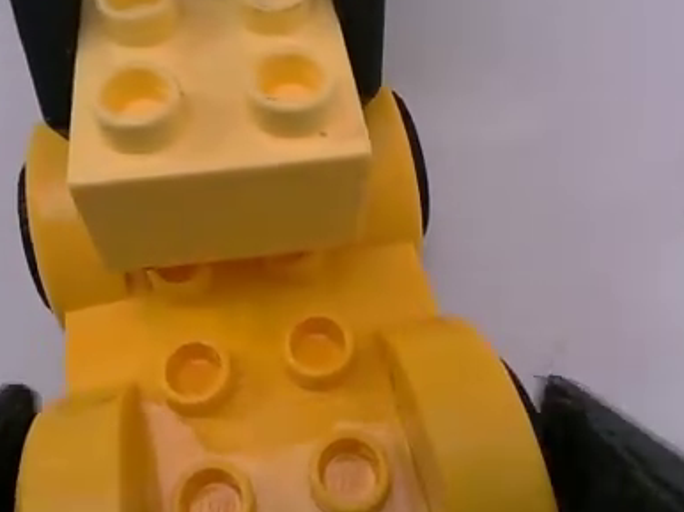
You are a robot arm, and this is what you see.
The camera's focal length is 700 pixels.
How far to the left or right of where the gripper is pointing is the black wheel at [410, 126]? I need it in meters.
0.019 m right

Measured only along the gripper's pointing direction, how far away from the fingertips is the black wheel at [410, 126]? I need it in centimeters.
2.9 cm

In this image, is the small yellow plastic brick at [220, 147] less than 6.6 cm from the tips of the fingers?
yes

